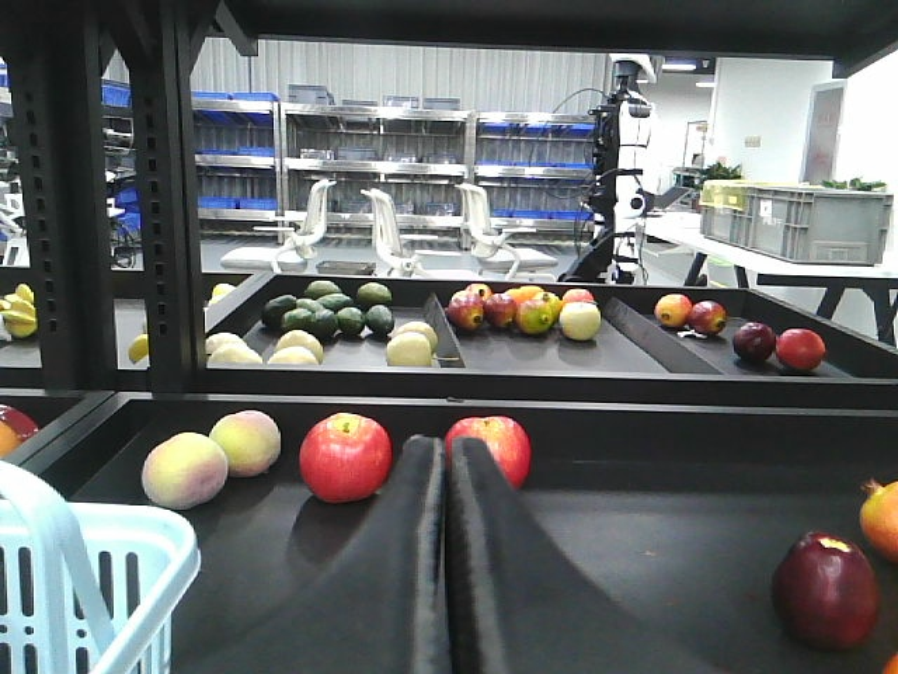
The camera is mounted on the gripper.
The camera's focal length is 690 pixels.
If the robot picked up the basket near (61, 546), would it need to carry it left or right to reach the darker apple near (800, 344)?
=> right
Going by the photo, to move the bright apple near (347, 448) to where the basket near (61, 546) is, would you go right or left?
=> left
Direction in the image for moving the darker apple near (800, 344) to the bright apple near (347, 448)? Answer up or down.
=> down
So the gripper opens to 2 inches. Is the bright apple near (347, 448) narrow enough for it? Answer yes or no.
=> no
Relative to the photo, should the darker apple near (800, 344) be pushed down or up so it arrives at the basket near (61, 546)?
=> down
